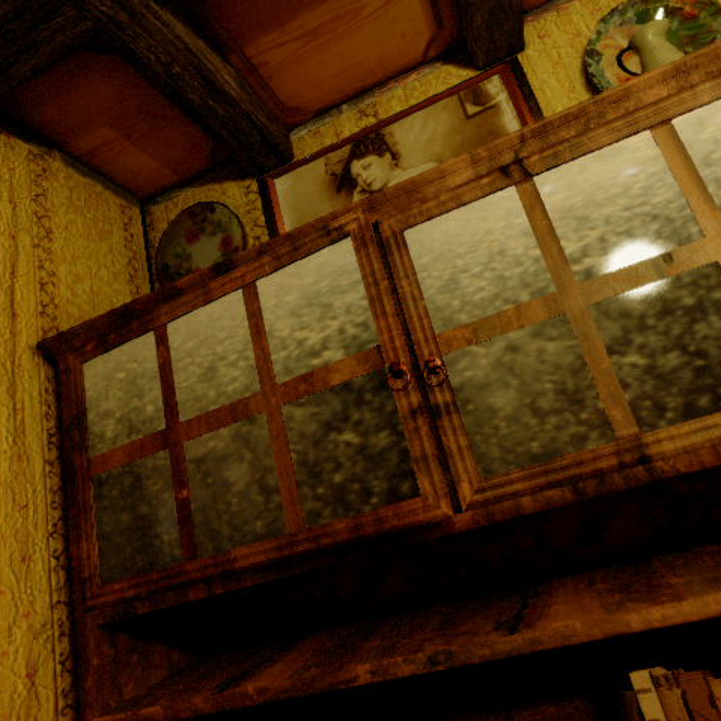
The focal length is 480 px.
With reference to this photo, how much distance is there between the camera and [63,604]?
1.16 meters

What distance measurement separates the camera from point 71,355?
1.26 metres

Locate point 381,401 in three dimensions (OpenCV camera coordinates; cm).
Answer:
(4, 7, 88)

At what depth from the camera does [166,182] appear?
185 cm

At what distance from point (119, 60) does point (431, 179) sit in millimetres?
1018

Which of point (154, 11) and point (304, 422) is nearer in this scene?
point (304, 422)

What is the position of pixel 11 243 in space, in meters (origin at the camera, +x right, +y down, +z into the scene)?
(-0.92, -0.31, 1.33)

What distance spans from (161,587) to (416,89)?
1.58 metres

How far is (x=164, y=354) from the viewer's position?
113 centimetres

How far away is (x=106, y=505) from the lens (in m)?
1.13

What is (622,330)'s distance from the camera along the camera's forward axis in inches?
31.5

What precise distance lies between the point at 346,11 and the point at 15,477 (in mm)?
1474

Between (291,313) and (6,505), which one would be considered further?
(6,505)

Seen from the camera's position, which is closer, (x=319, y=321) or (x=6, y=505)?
(x=319, y=321)

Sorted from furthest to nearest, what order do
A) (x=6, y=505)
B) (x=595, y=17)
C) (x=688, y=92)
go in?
(x=595, y=17) → (x=6, y=505) → (x=688, y=92)

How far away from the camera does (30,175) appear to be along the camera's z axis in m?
1.46

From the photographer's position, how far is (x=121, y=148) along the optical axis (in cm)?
166

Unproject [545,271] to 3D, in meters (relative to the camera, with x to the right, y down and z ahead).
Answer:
(0.35, -0.16, 0.87)

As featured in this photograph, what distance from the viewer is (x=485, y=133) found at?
1.44m

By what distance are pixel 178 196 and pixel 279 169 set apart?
44cm

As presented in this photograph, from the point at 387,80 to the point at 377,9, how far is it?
258 mm

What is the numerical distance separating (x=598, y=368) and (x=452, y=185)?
46 centimetres

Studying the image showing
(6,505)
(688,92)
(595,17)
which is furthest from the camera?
(595,17)
